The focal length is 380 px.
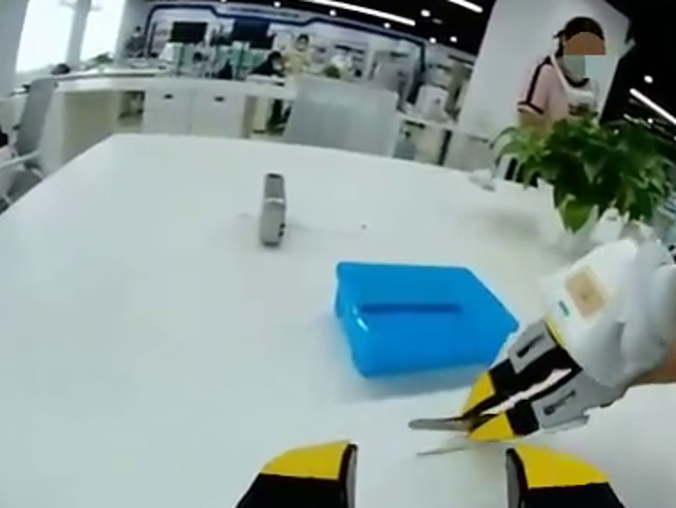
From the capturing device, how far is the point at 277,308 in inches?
15.92

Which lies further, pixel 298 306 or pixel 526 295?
pixel 526 295

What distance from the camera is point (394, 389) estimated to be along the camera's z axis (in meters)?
0.32

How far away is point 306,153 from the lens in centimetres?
103.4

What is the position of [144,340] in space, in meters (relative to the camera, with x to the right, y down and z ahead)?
(-0.194, 0.079, 0.325)

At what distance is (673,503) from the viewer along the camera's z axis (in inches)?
7.11

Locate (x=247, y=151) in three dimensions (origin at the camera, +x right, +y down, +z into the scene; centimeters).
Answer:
(-24.9, -26.4, 95.0)

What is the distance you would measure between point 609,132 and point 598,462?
672 mm

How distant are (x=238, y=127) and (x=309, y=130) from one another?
1.05 metres

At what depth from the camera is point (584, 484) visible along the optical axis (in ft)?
0.22

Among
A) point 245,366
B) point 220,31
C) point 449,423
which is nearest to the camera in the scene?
point 449,423

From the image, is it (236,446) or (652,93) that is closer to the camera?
(236,446)

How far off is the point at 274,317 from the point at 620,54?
4052mm

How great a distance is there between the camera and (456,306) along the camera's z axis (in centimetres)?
44.5

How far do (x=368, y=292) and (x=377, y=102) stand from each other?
1521 mm

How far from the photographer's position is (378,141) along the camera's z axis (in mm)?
1785

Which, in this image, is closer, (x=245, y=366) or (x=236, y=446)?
(x=236, y=446)

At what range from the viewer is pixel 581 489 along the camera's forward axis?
0.07 metres

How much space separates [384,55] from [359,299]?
5378 mm

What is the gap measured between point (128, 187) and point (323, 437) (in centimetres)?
60.2

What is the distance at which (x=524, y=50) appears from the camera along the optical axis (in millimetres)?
2783

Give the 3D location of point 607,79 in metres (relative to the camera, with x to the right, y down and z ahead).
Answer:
(2.486, -1.783, 2.649)

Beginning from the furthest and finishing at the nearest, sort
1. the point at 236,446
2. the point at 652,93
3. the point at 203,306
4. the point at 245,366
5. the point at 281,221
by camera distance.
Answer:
the point at 652,93 > the point at 281,221 > the point at 203,306 > the point at 245,366 > the point at 236,446
